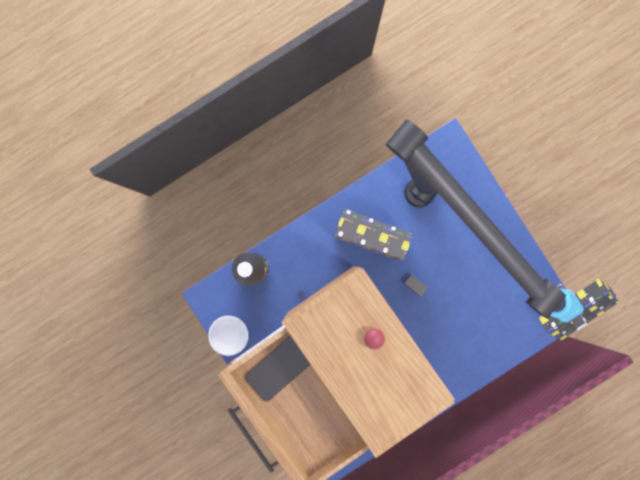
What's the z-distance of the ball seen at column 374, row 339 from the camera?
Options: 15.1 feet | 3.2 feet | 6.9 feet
6.9 feet
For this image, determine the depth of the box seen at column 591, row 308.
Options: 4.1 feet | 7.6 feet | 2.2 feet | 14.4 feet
7.6 feet
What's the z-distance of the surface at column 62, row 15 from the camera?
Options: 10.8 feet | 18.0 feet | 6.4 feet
10.8 feet
